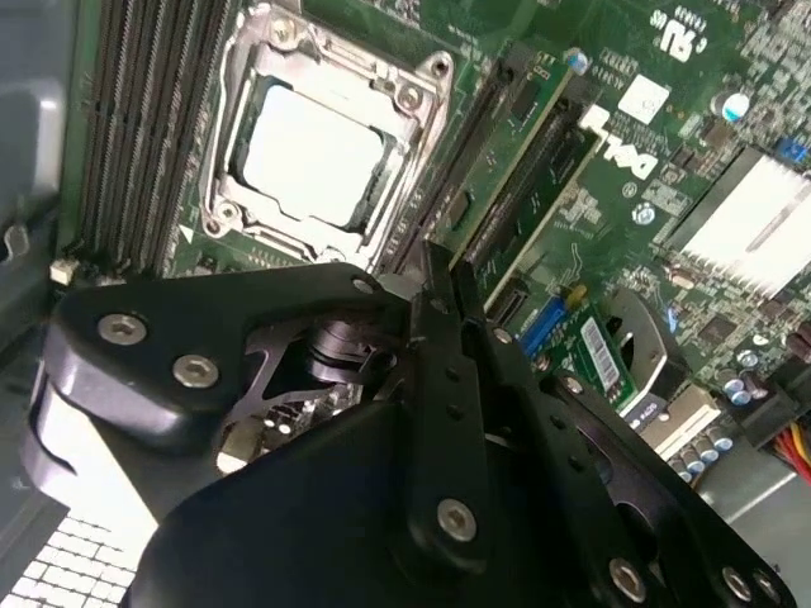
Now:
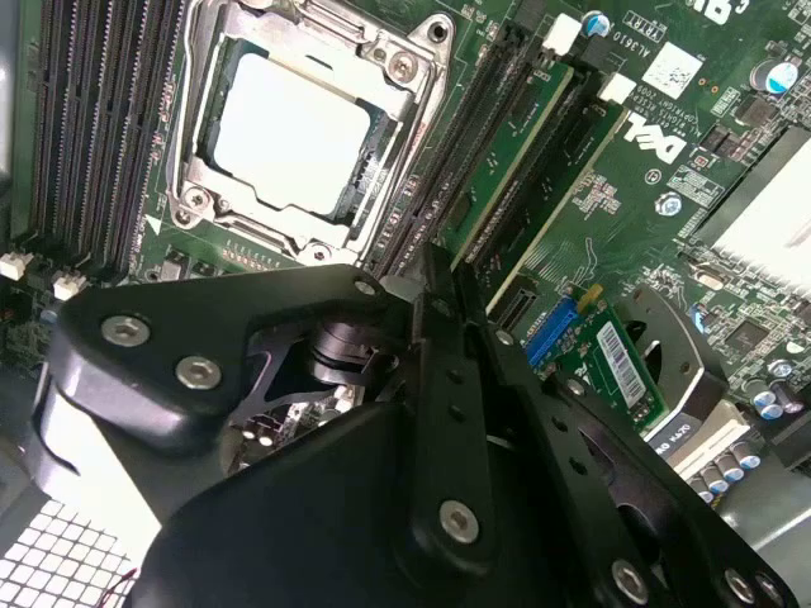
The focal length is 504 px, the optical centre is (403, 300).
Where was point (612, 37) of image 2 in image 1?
[591, 71]
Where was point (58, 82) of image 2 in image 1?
[108, 111]
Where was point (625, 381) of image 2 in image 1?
[603, 369]
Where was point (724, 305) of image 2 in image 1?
[696, 303]
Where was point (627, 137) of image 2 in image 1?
[606, 156]
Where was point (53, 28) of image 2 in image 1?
[106, 65]
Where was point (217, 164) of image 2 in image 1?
[245, 180]
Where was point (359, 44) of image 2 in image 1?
[371, 80]
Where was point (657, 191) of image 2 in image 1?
[633, 203]
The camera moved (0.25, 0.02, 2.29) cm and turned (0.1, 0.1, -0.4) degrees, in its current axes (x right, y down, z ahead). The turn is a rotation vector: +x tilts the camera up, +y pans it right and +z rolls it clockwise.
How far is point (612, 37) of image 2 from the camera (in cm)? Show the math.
In image 1: (591, 71)
Lens distortion: small
With the camera's turn undone = (591, 71) rotated by (-0.1, -0.1, 0.4) degrees = (591, 74)
Disparity in y = 74 − 37 = 37 px
Pixels from centre = 74 − 300 = -226 px
Depth = (focal length × move down − pixels from centre × move ahead) / disparity = (504 × 0.02 − (-226) × 2.29) / 37 = (10.08 − (-517.54)) / 37 = 527.62 / 37 = 14.3 cm
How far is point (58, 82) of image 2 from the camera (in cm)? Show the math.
In image 1: (108, 111)
Lens distortion: small
With the camera's turn undone = (108, 111) rotated by (-0.1, -0.1, 0.4) degrees = (108, 110)
Disparity in x = 108 − 58 = 50 px
Pixels from centre = 108 − 403 = -295 px
Depth = (focal length × move right − pixels from centre × move ahead) / disparity = (504 × 0.25 − (-295) × 2.29) / 50 = (126 − (-675.55)) / 50 = 801.55 / 50 = 16.0 cm
